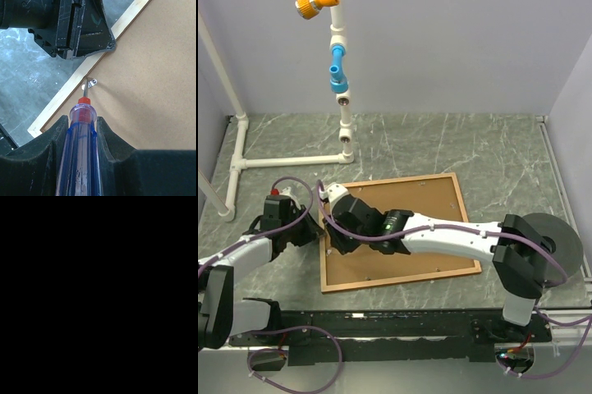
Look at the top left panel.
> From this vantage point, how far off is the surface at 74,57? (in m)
Approximately 0.175 metres
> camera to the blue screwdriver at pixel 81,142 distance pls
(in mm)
Approximately 114 millimetres
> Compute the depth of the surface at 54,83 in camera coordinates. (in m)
Approximately 0.268 metres
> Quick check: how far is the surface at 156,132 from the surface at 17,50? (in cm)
Approximately 24.1 centimetres
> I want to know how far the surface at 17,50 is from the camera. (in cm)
Approximately 27.3 centimetres
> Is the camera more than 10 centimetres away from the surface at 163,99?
Yes
